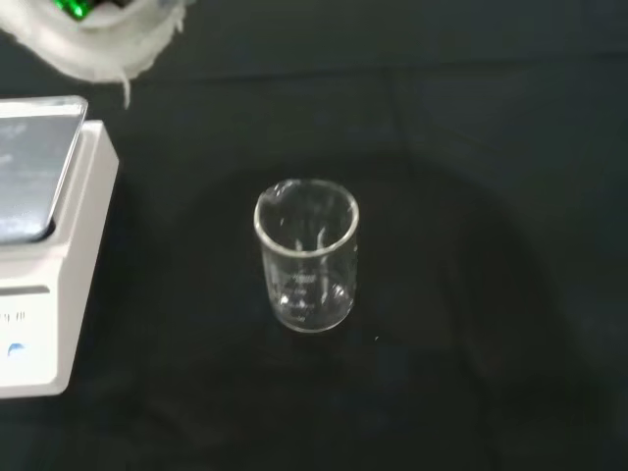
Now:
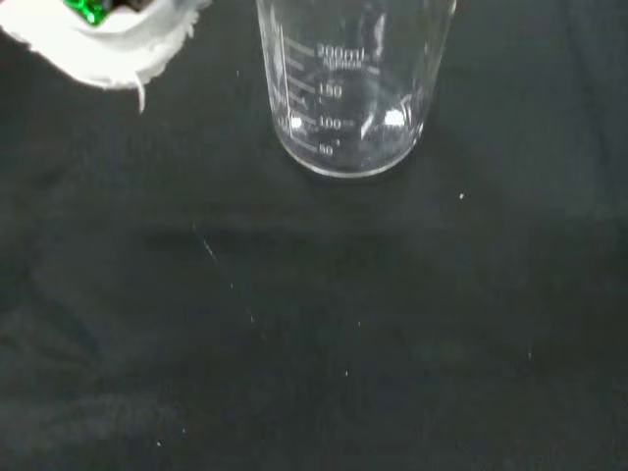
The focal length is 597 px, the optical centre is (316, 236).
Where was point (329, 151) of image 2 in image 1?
[303, 319]
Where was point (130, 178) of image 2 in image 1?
[194, 343]
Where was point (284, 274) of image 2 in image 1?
[284, 389]
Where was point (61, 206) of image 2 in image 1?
[157, 363]
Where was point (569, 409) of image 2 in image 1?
[439, 447]
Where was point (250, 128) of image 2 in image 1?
[258, 308]
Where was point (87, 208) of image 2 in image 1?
[172, 362]
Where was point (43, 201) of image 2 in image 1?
[147, 361]
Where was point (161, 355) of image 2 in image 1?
[221, 439]
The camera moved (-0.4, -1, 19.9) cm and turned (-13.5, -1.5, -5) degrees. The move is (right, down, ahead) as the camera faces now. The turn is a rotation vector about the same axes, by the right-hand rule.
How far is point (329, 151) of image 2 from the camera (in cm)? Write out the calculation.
Same point in image 1: (303, 319)
Lens distortion: small
With the camera's turn undone = (303, 319) rotated by (13.5, 1.5, 5) degrees = (318, 177)
Shift in y = 177 - 151 = 26 px
Pixels from centre = 177 - 236 = -59 px
Depth = (focal length · move down - pixels from centre · move ahead) / shift = (597 · (-1) - (-59) · 19.9) / 26 = (-597 - (-1174.1)) / 26 = 577.1 / 26 = 22.2 cm
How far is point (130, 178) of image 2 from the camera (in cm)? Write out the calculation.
Same point in image 1: (194, 343)
Lens distortion: small
With the camera's turn undone = (194, 343) rotated by (13.5, 1.5, 5) degrees = (209, 191)
Shift in x = 209 - 130 = 79 px
Pixels from centre = 209 - 316 = -107 px
Depth = (focal length · move right - pixels from centre · move ahead) / shift = (597 · (-0.4) - (-107) · 19.9) / 79 = (-238.8 - (-2129.3)) / 79 = 1890.5 / 79 = 23.9 cm
